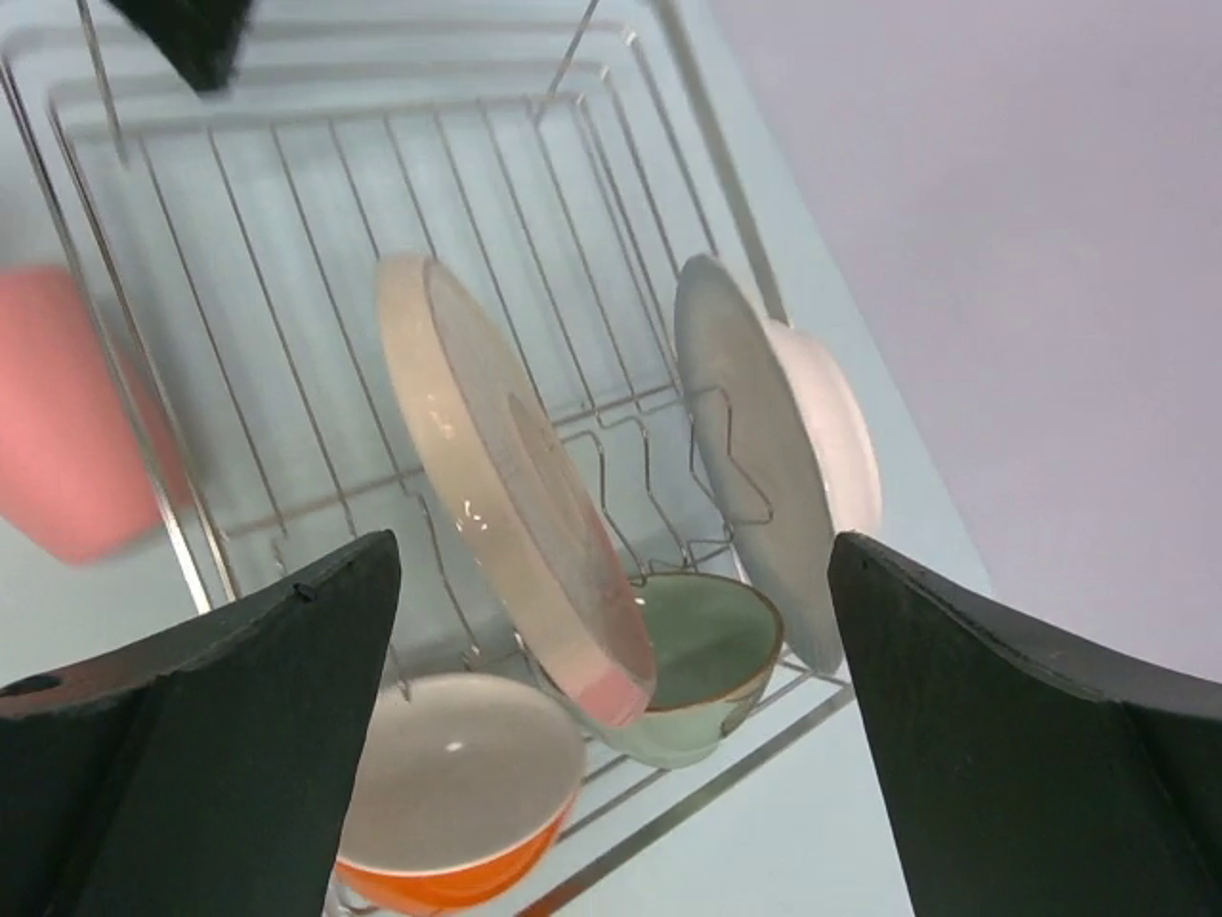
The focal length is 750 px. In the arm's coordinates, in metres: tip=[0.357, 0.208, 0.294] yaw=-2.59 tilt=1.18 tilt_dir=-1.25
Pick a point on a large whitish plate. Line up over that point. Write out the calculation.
Large whitish plate: at (499, 467)
Where the gripper would land: (478, 571)
Offset right in the picture ≈ 0.006 m
Offset up in the picture ≈ 0.033 m
Picture right, in the arm's axes = (cos(yaw), sin(yaw)) = (cos(-2.59), sin(-2.59)) = (-0.852, -0.524)
Picture up, in the arm's axes = (-sin(yaw), cos(yaw)) = (0.524, -0.852)
Move = offset right · picture right + offset up · picture up = 0.006 · (-0.852, -0.524) + 0.033 · (0.524, -0.852) = (0.012, -0.031) m
New position = tip + move = (0.357, 0.208) + (0.012, -0.031) = (0.369, 0.177) m
Length of the move = √(0.012² + (-0.031)²) = 0.033 m
Lined up already (within 0.02 m)? 0.033 ≥ 0.02, so no
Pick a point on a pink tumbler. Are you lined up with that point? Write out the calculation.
Pink tumbler: at (73, 478)
Where the gripper would land: (478, 571)
Offset right in the picture ≈ -0.122 m
Offset up in the picture ≈ 0.041 m
Picture right, in the arm's axes = (cos(yaw), sin(yaw)) = (cos(-2.59), sin(-2.59)) = (-0.852, -0.524)
Picture up, in the arm's axes = (-sin(yaw), cos(yaw)) = (0.524, -0.852)
Move = offset right · picture right + offset up · picture up = -0.122 · (-0.852, -0.524) + 0.041 · (0.524, -0.852) = (0.125, 0.029) m
New position = tip + move = (0.357, 0.208) + (0.125, 0.029) = (0.482, 0.237) m
Length of the move = √(0.125² + 0.029²) = 0.128 m
Lined up (within 0.02 m)? 0.128 ≥ 0.02, so no
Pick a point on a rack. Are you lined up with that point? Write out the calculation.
Rack: at (531, 151)
Where the gripper would land: (478, 571)
Offset right in the picture ≈ 0.086 m
Offset up in the picture ≈ 0.286 m
Picture right, in the arm's axes = (cos(yaw), sin(yaw)) = (cos(-2.59), sin(-2.59)) = (-0.852, -0.524)
Picture up, in the arm's axes = (-sin(yaw), cos(yaw)) = (0.524, -0.852)
Move = offset right · picture right + offset up · picture up = 0.086 · (-0.852, -0.524) + 0.286 · (0.524, -0.852) = (0.077, -0.289) m
New position = tip + move = (0.357, 0.208) + (0.077, -0.289) = (0.434, -0.081) m
Length of the move = √(0.077² + (-0.289)²) = 0.299 m
Lined up (within 0.02 m)? 0.299 ≥ 0.02, so no
